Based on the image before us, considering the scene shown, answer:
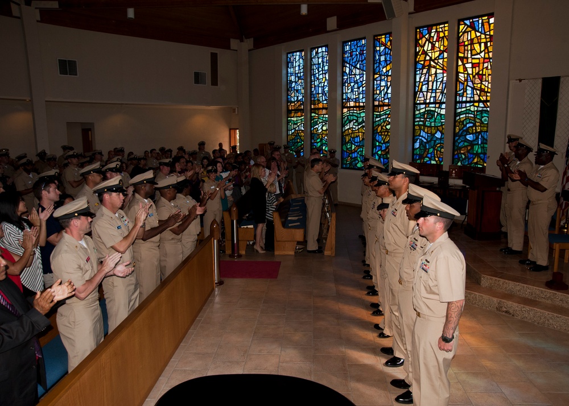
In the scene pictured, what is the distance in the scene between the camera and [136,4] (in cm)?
1097

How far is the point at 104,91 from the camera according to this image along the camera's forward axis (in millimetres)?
13797

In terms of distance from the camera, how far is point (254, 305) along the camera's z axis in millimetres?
6137

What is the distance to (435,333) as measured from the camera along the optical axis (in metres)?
3.25

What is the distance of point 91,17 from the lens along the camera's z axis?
1322cm

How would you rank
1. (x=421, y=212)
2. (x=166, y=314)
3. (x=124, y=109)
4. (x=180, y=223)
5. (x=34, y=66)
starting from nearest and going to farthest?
(x=421, y=212)
(x=166, y=314)
(x=180, y=223)
(x=34, y=66)
(x=124, y=109)

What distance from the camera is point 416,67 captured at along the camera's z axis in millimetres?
11789

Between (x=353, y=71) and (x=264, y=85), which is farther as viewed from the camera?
(x=264, y=85)

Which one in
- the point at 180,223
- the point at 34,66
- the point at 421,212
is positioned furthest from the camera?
the point at 34,66

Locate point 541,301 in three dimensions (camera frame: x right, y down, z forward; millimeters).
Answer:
(3176, 1211, 5637)

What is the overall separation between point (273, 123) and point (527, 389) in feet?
43.4

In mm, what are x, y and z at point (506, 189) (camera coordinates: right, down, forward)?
(3993, -241, 8234)

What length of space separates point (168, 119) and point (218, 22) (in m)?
3.79

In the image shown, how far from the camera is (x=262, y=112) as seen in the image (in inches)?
655

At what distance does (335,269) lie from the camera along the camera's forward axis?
302 inches

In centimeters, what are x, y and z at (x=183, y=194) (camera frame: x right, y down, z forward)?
(-140, -11, 632)

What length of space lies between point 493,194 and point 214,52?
11569 mm

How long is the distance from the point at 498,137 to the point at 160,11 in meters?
10.6

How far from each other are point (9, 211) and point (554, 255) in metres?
6.56

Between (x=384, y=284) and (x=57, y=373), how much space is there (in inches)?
129

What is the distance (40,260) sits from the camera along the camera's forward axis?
4.55m
